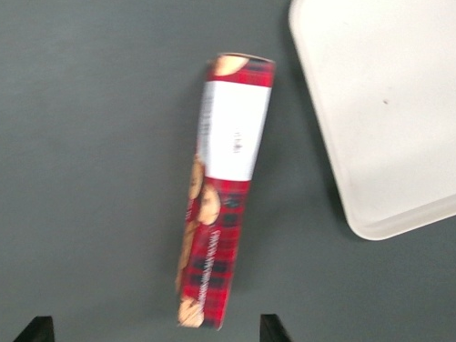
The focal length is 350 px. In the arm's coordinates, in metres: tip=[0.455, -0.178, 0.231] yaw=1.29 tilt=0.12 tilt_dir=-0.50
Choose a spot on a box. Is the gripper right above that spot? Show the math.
Box: at (222, 189)
Going straight down, the gripper lands at: (172, 196)
Gap right in the image ~ 0.043 m
Gap up in the image ~ 0.028 m
Image right, in the arm's axes = (cos(yaw), sin(yaw)) = (cos(1.29), sin(1.29)) = (0.277, 0.961)
Image up, in the arm's axes = (-sin(yaw), cos(yaw)) = (-0.961, 0.277)
Move = gap right * image right + gap up * image up = 0.043 * (0.277, 0.961) + 0.028 * (-0.961, 0.277) = (-0.015, 0.049) m
Target = tip + move = (0.455, -0.178) + (-0.015, 0.049) = (0.440, -0.129) m
Distance to move = sqrt((-0.015)**2 + 0.049**2) = 0.051 m
Lined up (within 0.02 m)? 0.051 >= 0.02, so no
